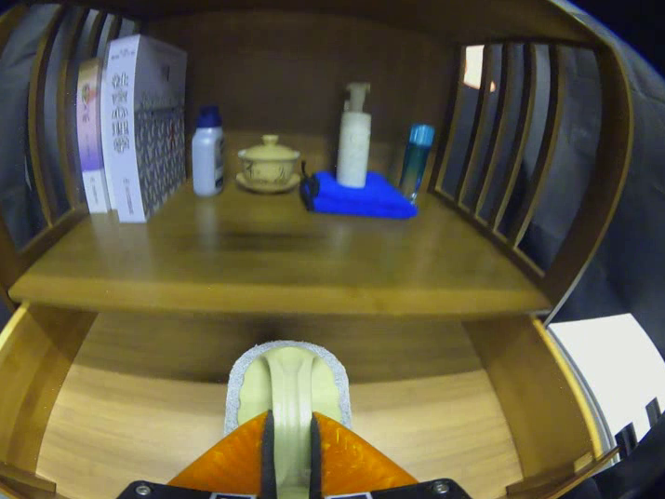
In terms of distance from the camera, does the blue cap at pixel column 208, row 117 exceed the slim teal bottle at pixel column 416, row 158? No
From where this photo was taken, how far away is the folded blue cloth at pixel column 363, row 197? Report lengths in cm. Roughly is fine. The depth is 38 cm.
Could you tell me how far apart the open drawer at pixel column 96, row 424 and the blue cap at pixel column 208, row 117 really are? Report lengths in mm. 403 mm
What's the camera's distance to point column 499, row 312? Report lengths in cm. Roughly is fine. Roughly 24 cm.
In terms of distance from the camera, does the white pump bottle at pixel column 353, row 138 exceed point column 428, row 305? Yes
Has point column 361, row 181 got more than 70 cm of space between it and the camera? No
